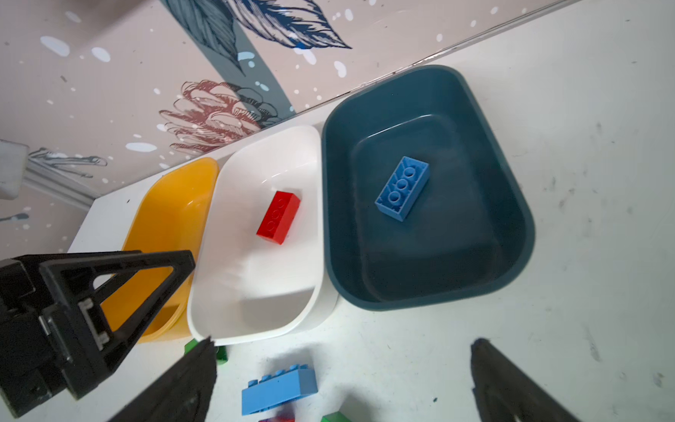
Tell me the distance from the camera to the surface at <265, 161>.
39.0 centimeters

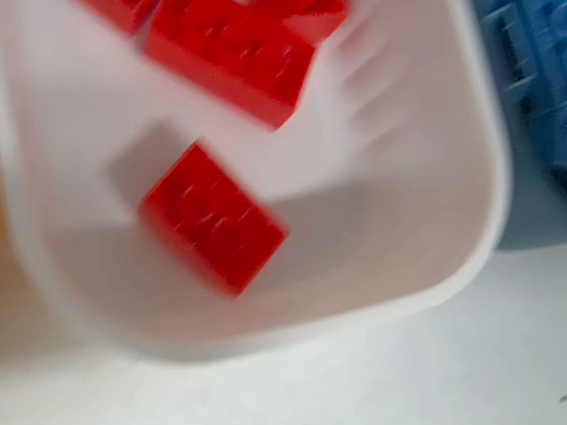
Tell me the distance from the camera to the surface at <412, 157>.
23.2 centimeters

